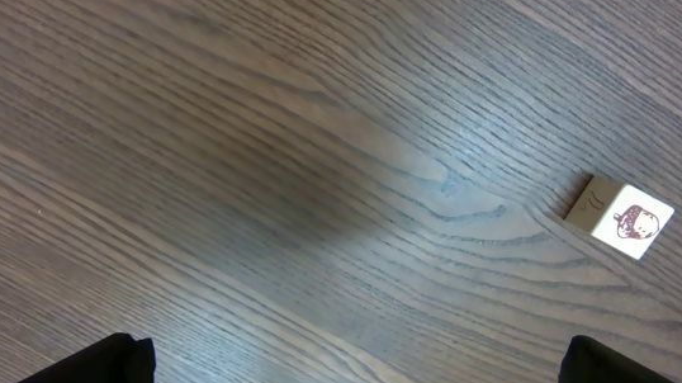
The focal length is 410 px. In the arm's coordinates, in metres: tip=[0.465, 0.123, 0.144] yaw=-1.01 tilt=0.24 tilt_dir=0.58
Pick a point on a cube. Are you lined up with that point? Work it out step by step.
Cube: at (616, 213)
Going straight down, the gripper lands at: (341, 218)
Error right in the picture ≈ 0.139 m
Error up in the picture ≈ 0.011 m
Picture right, in the arm's axes = (cos(yaw), sin(yaw)) = (cos(-1.01), sin(-1.01)) = (0.532, -0.847)
Picture up, in the arm's axes = (-sin(yaw), cos(yaw)) = (0.847, 0.532)
Move = error right × picture right + error up × picture up = 0.139 × (0.532, -0.847) + 0.011 × (0.847, 0.532) = (0.083, -0.112) m
Target = tip + move = (0.465, 0.123) + (0.083, -0.112) = (0.548, 0.011) m
Length of the move = √(0.083² + (-0.112)²) = 0.139 m
Lined up (within 0.02 m)? 0.139 ≥ 0.02, so no
